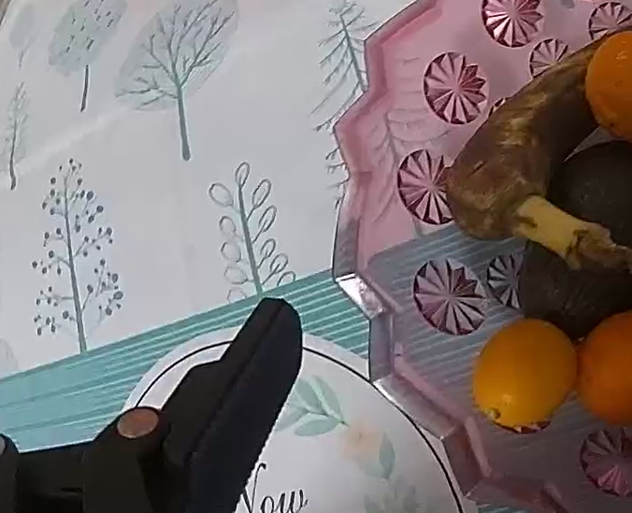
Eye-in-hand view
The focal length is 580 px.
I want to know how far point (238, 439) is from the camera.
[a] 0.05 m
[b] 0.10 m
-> b
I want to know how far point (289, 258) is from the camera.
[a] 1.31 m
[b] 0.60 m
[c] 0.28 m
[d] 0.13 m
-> c
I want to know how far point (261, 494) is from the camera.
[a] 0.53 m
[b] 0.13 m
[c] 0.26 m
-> c
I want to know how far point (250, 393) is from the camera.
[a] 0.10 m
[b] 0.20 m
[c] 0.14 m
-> a
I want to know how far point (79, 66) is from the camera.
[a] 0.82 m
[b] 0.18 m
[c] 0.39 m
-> c
